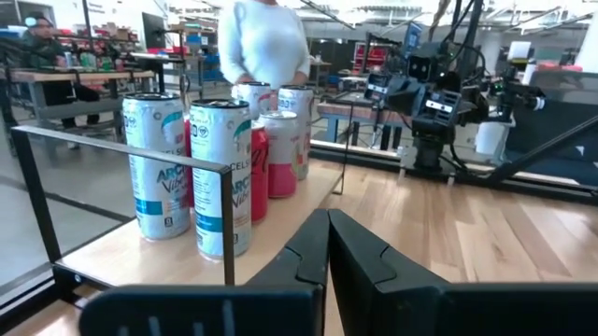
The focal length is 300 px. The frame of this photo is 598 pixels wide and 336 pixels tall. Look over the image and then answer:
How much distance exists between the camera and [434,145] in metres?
0.70

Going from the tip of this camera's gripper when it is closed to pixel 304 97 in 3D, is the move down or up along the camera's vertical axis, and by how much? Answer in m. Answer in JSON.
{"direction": "up", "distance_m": 0.135}

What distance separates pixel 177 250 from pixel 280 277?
0.30 meters

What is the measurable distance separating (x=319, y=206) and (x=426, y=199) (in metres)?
0.27

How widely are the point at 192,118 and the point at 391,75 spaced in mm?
449

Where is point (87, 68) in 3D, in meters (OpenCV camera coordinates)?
(-2.227, -1.067, 3.118)

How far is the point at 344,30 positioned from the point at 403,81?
4.32 meters

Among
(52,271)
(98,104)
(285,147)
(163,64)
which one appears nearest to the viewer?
(52,271)

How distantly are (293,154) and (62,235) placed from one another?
215.8 centimetres

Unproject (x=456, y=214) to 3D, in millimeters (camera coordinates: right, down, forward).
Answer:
(282, 79, 546)

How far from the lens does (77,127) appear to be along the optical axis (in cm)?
353.0

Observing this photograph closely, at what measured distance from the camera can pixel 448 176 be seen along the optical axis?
2.259 feet

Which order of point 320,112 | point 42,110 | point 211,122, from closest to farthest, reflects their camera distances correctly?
point 211,122 < point 320,112 < point 42,110

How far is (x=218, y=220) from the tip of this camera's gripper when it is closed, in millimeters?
198

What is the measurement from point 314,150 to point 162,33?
173.02 inches

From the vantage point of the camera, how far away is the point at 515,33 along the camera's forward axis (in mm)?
4012

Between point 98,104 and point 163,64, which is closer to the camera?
point 98,104

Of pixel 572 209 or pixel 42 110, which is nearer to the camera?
pixel 572 209

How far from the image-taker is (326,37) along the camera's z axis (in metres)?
4.43

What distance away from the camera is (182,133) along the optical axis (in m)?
0.32

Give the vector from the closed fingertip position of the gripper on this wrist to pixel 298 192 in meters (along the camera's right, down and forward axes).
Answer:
(-0.014, 0.016, 0.372)

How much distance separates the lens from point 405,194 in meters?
0.62

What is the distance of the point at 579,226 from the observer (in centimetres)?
53.0

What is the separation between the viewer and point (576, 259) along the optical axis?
43.3 cm

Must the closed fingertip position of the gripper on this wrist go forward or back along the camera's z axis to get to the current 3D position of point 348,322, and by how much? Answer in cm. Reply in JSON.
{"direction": "back", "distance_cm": 3.1}

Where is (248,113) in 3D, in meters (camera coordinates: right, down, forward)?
(-0.049, -0.053, 0.281)

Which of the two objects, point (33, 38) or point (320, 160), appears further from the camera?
point (33, 38)
